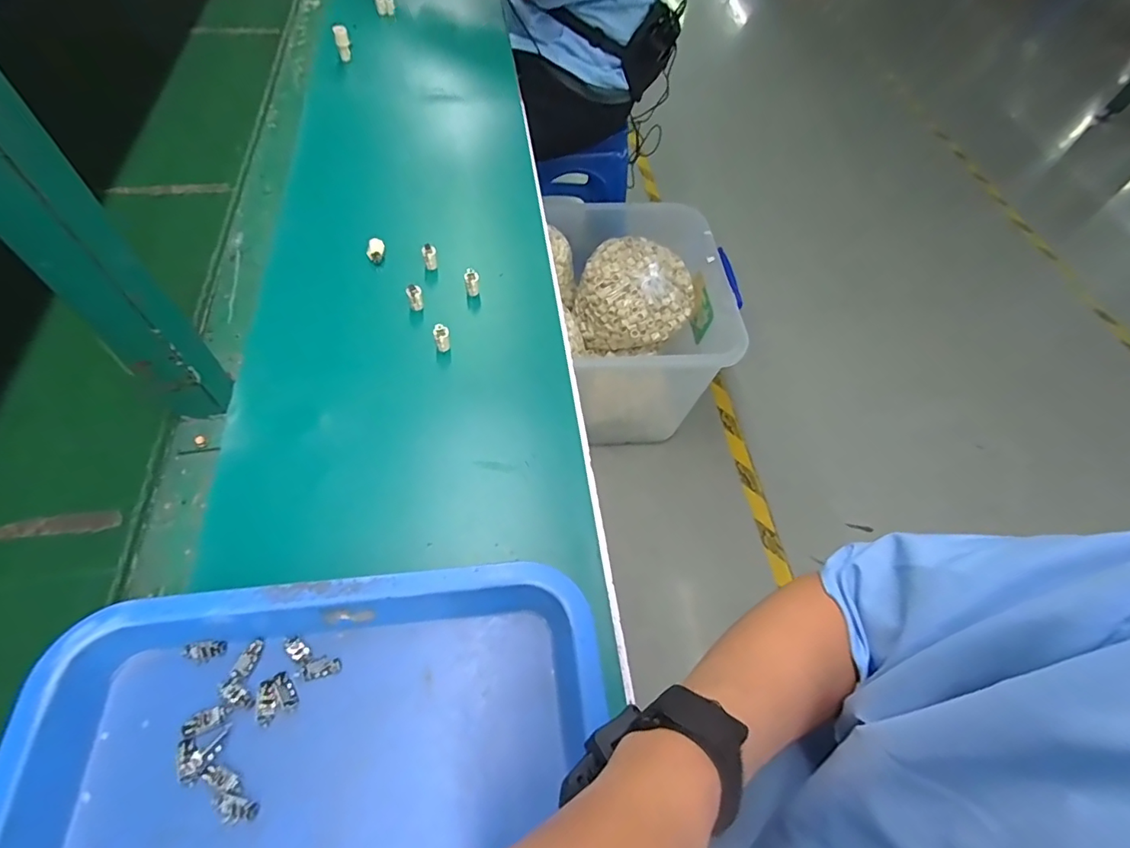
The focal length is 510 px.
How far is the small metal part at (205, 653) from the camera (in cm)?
34.6
